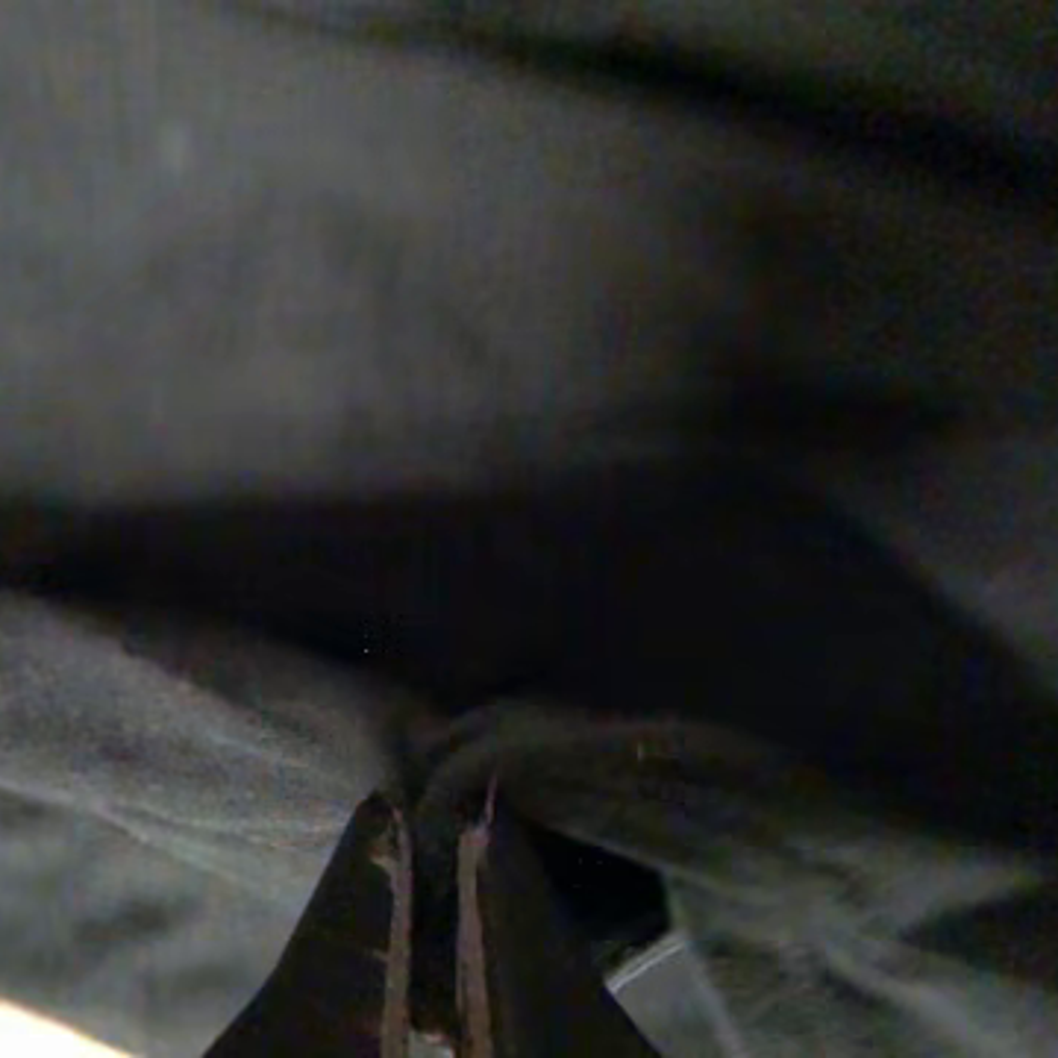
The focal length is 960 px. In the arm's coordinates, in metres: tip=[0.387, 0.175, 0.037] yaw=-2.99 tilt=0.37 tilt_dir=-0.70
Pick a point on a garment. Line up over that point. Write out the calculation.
Garment: pixel (648, 409)
Spot straight below the gripper: (508, 738)
Offset right in the picture ≈ 0.017 m
Offset up in the picture ≈ 0.045 m
Picture right, in the arm's axes = (cos(yaw), sin(yaw)) = (cos(-2.99), sin(-2.99)) = (-0.989, -0.151)
Picture up, in the arm's axes = (-sin(yaw), cos(yaw)) = (0.151, -0.989)
Move = offset right × picture right + offset up × picture up = 0.017 × (-0.989, -0.151) + 0.045 × (0.151, -0.989) = (-0.010, -0.047) m
Goal = tip + move = (0.387, 0.175) + (-0.010, -0.047) = (0.377, 0.128) m
Length of the move = √((-0.010)² + (-0.047)²) = 0.048 m
Lined up before the move (within 0.02 m)? 0.048 ≥ 0.02, so no
